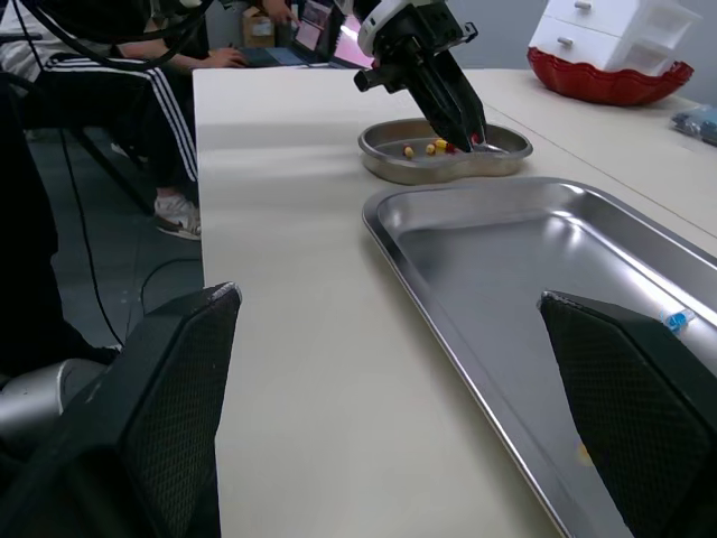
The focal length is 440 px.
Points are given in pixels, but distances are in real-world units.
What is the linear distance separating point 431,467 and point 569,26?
0.731 m

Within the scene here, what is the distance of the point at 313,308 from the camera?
260mm

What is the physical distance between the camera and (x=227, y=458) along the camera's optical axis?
18.2 cm

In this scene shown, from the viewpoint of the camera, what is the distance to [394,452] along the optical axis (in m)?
0.189

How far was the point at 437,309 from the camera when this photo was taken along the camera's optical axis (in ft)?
0.751

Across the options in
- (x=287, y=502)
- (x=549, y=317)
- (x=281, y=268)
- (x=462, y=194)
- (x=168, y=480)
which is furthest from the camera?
(x=462, y=194)

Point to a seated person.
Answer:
(78,67)

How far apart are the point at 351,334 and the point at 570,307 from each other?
164 millimetres

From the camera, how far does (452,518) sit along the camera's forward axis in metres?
0.167

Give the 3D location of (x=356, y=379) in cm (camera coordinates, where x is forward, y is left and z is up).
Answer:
(22.0, 0.0, -5.5)

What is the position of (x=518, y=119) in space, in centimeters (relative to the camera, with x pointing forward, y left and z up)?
(58.4, -21.6, 20.4)

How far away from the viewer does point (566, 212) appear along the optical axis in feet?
1.205

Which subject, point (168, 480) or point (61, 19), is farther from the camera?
point (61, 19)

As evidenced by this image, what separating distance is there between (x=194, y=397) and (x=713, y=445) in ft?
0.247

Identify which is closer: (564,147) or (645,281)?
(645,281)

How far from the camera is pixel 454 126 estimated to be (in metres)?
0.332

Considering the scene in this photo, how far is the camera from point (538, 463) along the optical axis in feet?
0.525

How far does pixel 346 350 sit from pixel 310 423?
0.158 feet
